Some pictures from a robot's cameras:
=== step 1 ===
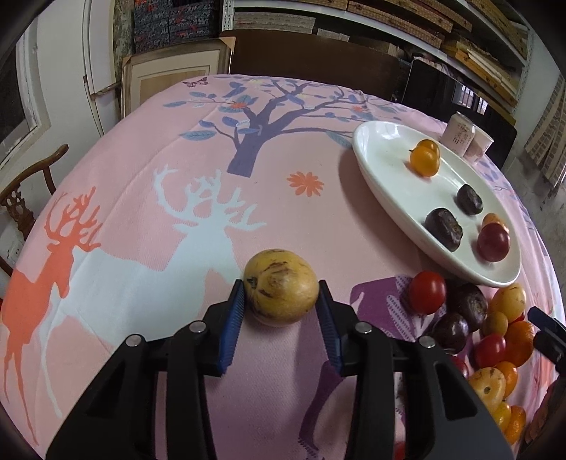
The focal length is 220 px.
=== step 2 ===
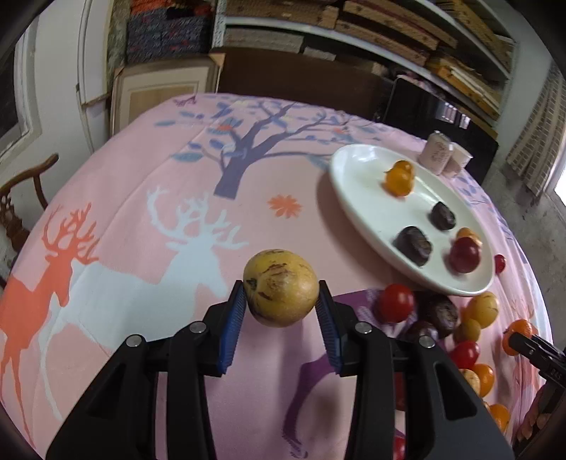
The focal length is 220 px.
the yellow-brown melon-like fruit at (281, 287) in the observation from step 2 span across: 4 centimeters.
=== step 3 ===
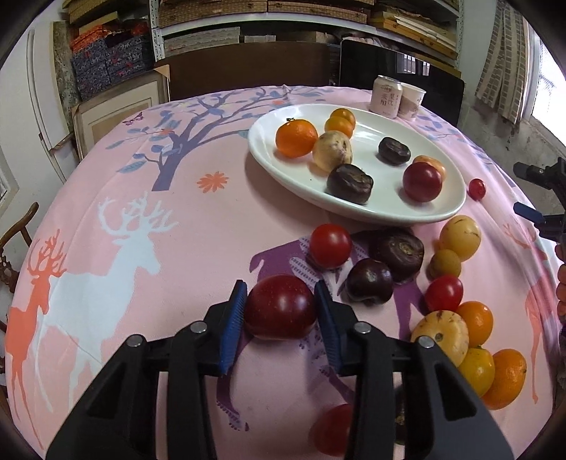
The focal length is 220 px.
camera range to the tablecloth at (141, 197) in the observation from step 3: 20 centimeters.
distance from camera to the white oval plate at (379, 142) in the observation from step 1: 24 centimeters.
